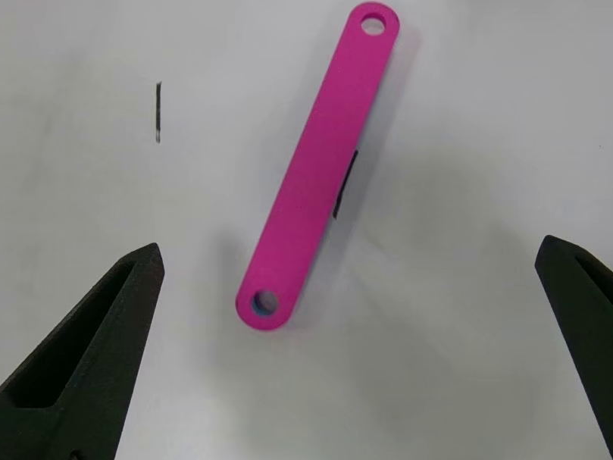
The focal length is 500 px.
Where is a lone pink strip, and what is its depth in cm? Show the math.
Location: (315, 170)
Endpoints: (292, 155), (348, 178)
Span in the image = sqrt((348 - 292)^2 + (178 - 155)^2) = 61 px
Physical span ≈ 2.1 cm
Distance = focal length * physical span / span in the image = 500 * 2.1 / 61 = 17.2 cm
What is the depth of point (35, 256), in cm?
18.2
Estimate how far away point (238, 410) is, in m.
0.17
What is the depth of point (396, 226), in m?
0.18
